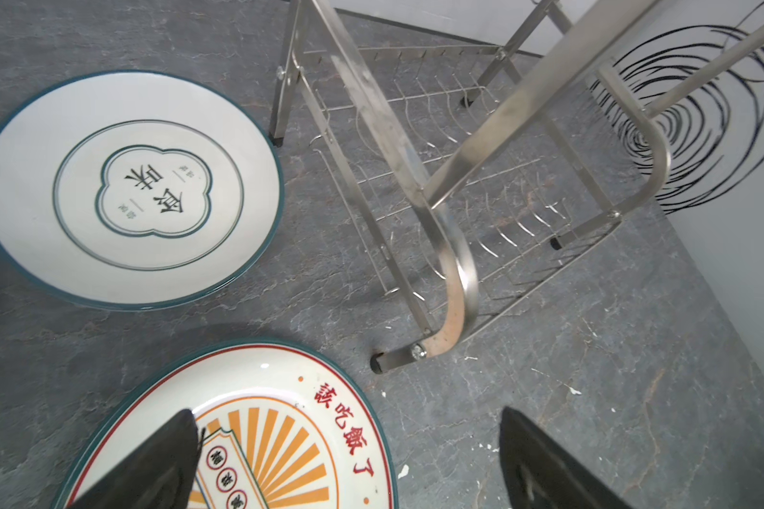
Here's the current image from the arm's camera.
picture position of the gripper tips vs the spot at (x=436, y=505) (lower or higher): Higher
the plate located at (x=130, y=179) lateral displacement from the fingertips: Left by 17.5 cm
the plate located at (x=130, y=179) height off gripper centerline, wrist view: Up by 1.1 cm
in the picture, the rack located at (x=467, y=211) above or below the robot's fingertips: Above
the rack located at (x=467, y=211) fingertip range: 34.6 cm
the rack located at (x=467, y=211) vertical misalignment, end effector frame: Down by 6.3 cm
